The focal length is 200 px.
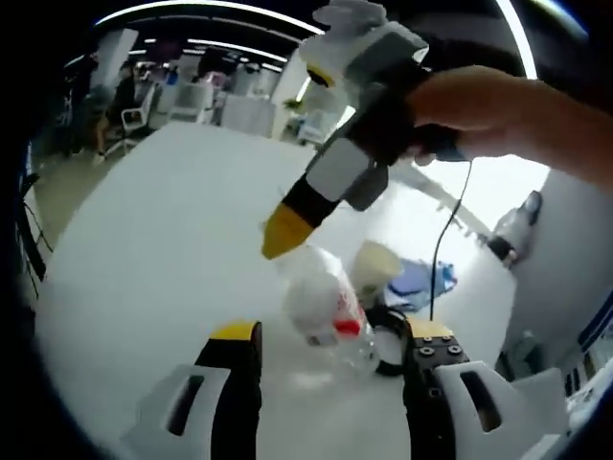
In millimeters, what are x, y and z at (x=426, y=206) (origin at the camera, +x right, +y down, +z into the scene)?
(649, -193, 1196)

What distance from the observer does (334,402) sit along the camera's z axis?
0.518 ft

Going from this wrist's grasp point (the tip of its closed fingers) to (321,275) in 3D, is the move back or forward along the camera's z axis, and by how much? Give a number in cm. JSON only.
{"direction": "forward", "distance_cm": 3.1}

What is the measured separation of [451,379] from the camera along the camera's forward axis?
0.164 ft

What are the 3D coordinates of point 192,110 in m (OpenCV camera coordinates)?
(-1.448, -1.364, 1.537)

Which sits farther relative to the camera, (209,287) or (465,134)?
(209,287)

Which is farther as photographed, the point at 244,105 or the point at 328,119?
the point at 328,119

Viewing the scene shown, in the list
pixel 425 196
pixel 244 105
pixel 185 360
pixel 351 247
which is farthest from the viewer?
pixel 425 196

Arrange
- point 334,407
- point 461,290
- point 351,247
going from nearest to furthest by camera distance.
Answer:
1. point 334,407
2. point 351,247
3. point 461,290

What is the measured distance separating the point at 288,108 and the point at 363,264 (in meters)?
3.552

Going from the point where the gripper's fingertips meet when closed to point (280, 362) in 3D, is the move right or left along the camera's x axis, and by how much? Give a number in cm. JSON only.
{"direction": "left", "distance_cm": 4.4}

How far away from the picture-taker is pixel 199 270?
0.214 meters

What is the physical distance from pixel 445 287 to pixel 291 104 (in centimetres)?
354.0

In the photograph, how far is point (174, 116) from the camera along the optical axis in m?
1.474

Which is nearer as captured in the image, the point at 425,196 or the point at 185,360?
the point at 185,360

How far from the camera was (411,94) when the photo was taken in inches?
3.08

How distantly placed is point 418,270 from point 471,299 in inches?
10.11

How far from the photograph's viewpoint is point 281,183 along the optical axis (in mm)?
509

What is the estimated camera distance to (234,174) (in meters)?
0.443

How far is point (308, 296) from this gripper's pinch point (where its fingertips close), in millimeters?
30

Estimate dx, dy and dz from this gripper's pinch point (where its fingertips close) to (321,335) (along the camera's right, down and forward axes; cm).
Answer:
(-0.2, 3.2, 3.1)

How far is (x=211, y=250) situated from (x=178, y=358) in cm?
15.5

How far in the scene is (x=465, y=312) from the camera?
0.400 m

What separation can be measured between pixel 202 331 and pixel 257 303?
2.98 inches

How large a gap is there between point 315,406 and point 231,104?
1427mm

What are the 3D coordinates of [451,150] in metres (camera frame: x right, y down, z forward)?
(0.094, -0.064, 0.123)

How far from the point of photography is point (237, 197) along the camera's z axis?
0.373 meters
